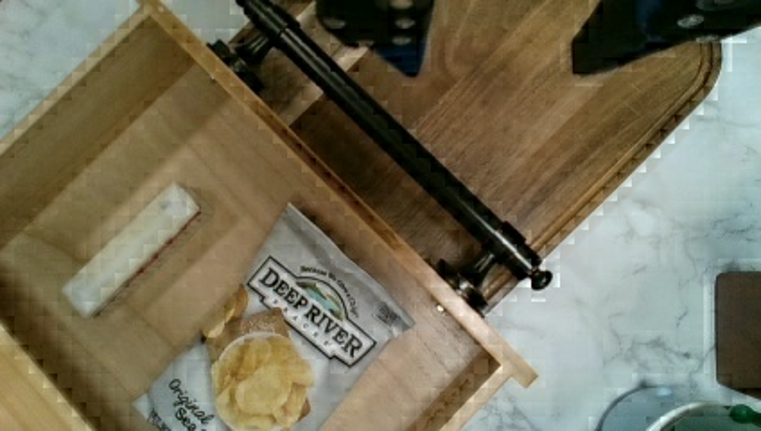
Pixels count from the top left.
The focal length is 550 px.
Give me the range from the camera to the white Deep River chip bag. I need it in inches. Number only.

15.4

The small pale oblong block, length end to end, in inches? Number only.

4.6

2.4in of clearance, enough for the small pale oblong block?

Yes.

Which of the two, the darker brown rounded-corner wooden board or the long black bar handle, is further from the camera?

darker brown rounded-corner wooden board

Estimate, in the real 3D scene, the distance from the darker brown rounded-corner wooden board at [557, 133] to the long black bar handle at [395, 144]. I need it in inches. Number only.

5.8

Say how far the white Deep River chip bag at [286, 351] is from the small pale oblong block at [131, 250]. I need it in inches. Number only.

5.4

